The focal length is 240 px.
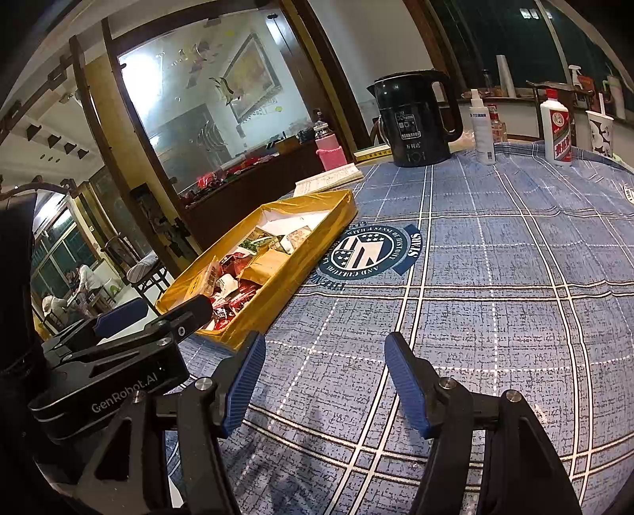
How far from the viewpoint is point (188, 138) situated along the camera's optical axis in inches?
45.94

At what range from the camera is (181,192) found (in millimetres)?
1250

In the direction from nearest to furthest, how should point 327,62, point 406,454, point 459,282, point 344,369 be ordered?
point 406,454, point 344,369, point 459,282, point 327,62

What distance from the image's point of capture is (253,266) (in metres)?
0.29

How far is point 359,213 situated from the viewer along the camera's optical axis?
0.40 metres

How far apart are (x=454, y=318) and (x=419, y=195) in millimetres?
273

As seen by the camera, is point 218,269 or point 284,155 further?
point 284,155

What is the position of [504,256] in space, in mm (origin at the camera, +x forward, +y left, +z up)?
(208, -194, 18)

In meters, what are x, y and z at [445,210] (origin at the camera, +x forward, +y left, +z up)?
(0.320, -0.180, 0.091)

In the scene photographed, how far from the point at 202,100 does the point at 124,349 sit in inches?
66.04

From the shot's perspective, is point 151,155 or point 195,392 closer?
point 195,392

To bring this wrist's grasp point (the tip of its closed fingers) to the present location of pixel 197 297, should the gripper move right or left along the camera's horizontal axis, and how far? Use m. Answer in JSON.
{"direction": "left", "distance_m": 0.080}

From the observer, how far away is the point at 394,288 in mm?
237

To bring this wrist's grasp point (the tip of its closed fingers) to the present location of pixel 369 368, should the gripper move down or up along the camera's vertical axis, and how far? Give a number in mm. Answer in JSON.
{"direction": "down", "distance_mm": 38}

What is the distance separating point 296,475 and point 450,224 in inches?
12.58

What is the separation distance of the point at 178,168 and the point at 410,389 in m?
1.58

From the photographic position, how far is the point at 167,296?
34.7 cm

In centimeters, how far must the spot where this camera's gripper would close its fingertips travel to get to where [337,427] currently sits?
7.6

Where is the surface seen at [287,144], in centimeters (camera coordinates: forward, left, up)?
(145.6, 23.9, 85.1)

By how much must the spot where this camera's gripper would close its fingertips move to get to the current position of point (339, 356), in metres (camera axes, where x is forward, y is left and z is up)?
(0.067, -0.013, -0.034)

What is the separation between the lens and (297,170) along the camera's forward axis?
1.52 m

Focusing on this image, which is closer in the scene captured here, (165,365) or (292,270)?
(165,365)

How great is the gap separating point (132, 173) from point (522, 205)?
65.82 inches

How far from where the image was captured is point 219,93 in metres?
1.17

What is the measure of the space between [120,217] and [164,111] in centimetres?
305.8

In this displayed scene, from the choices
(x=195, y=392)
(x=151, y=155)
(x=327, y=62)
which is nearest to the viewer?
(x=195, y=392)

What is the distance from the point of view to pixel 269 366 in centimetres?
21.3
